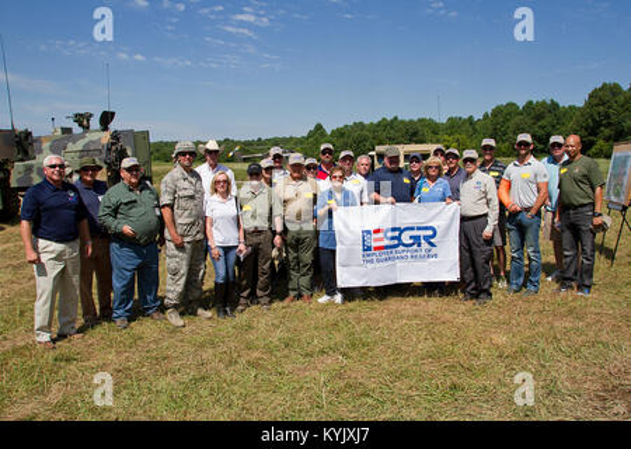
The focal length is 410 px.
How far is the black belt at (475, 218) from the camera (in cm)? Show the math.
Opposite edges: (460, 218), (487, 217)
Physical size ≈ 38.7 cm
Apparent size = √((487 − 460)² + (218 − 217)²) = 27 px
Depth = focal length × physical size / apparent size = 410 × 38.7 / 27 = 587.7 cm
